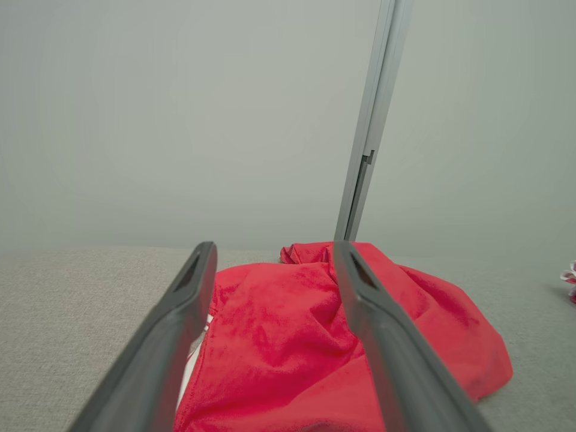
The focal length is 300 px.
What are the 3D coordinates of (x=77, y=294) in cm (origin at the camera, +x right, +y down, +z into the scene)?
(-23.3, 8.8, 32.0)

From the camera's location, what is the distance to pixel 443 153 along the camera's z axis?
2.416 feet

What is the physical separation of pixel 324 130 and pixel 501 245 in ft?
2.097

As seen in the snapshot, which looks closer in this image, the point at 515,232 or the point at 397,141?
the point at 397,141

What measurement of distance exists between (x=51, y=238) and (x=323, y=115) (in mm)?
671

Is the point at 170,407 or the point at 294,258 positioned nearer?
the point at 170,407

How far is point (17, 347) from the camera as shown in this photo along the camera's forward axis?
0.244m

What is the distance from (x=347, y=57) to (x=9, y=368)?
2.268 feet

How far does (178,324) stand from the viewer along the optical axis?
0.237 ft

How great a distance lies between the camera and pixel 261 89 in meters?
0.607

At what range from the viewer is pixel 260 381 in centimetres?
20.5

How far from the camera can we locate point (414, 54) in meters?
0.640

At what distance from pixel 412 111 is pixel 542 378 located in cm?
57.3

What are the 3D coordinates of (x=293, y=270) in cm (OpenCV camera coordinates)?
(0.6, 5.9, 31.8)

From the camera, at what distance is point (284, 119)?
0.638 metres

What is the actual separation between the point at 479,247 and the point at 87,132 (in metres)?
1.030

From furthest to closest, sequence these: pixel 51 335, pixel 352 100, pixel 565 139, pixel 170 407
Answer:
pixel 565 139, pixel 352 100, pixel 51 335, pixel 170 407

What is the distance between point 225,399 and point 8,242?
2.437ft

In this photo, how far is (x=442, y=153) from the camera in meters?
0.736

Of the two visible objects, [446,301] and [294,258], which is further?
[294,258]

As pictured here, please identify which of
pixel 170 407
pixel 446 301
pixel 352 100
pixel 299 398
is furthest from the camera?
pixel 352 100

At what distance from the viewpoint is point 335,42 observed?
59.7 cm

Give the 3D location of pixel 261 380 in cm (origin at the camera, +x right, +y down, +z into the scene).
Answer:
(-1.8, 11.4, 20.6)
